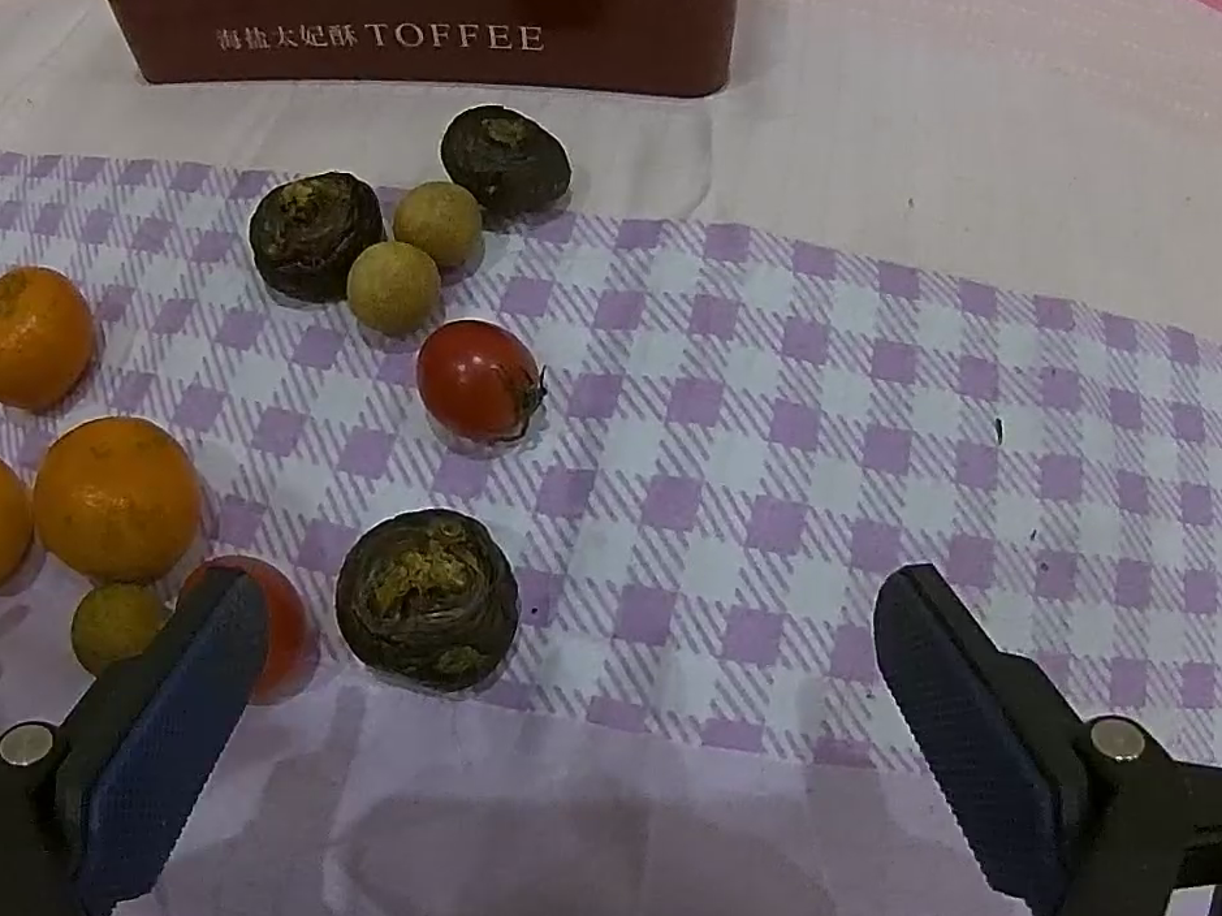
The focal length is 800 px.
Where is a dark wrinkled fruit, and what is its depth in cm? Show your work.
Location: (423, 596)
Endpoints: (342, 566), (517, 624)
Size in pixels = √((517 - 342)² + (624 - 566)²) = 184 px
Physical size ≈ 3.8 cm
Distance = focal length · physical size / size in pixels = 800 · 3.8 / 184 = 16.5 cm
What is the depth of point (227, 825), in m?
0.15
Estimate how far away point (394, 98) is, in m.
0.26
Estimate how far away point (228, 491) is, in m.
0.19
